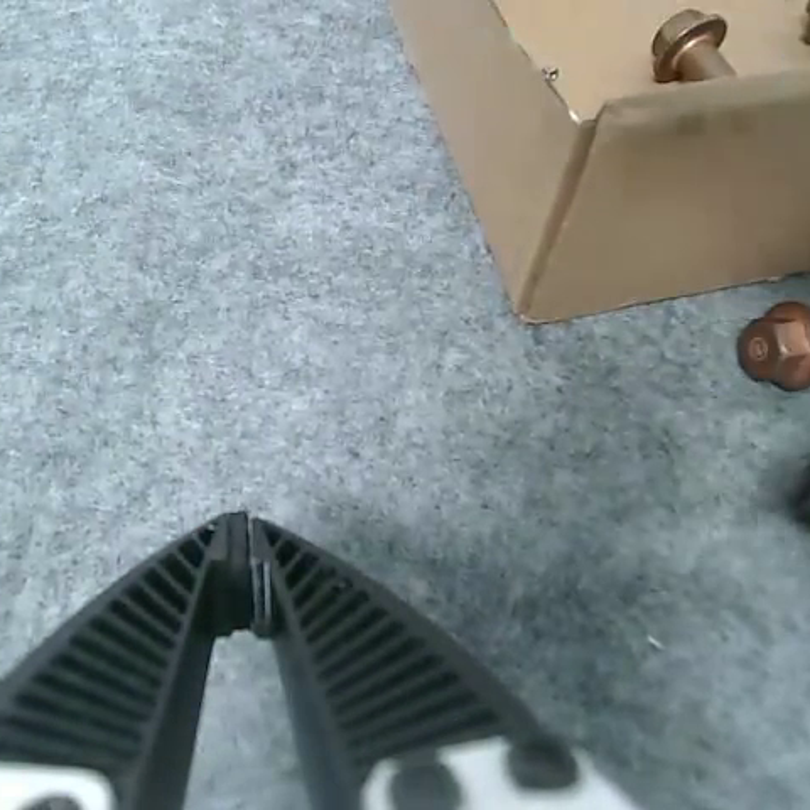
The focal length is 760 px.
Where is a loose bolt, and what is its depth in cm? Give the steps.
Position in the image: (783, 343)
Edges: (787, 301), (787, 390)
Span in pixels = 390 - 301 = 89 px
Physical span ~ 2.1 cm
Depth = focal length * physical span / span in pixels = 760 * 2.1 / 89 = 17.9 cm
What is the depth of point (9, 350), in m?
0.198
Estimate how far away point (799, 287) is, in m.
0.197
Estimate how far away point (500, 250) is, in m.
0.194
